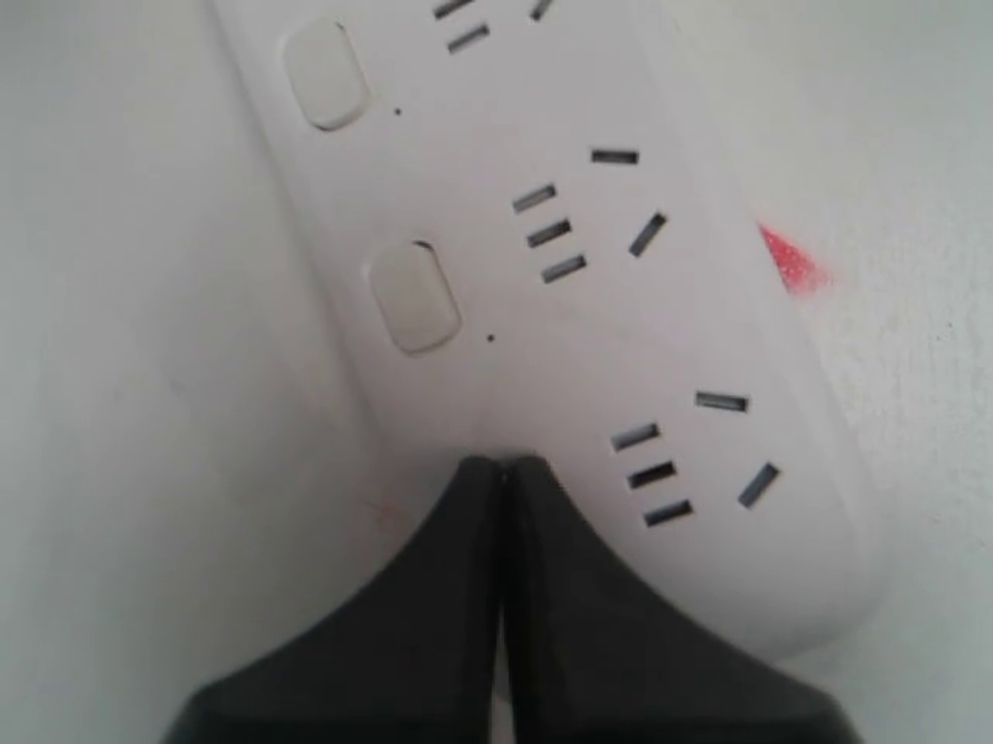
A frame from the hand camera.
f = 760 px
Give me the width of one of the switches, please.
0.014m
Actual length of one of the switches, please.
0.020m
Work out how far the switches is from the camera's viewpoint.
0.137m
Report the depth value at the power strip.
0.130m
